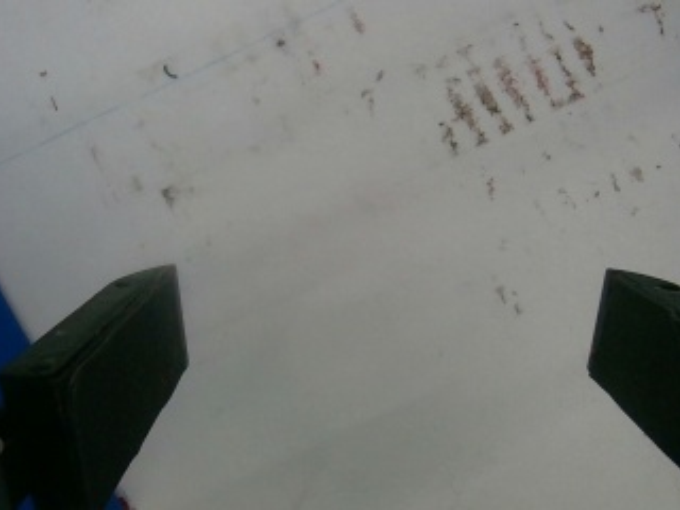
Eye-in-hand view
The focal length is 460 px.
The distance between the lens and point (602, 487) is 20.4 centimetres.
The distance separating point (132, 409) and point (52, 485) is roughly 1.6 centimetres.
The estimated depth of point (132, 409) from the camera is 7.7 centimetres.
The actual distance between point (602, 487) and point (666, 264) is close to 10.3 centimetres.
The camera's distance to point (406, 470) comes out to 20.0 centimetres.
The photo places point (52, 485) at a depth of 6.2 centimetres.
The distance separating point (406, 470) and point (455, 28) is roughly 18.8 centimetres.
The distance between the lens and point (455, 28) is 18.9 centimetres.
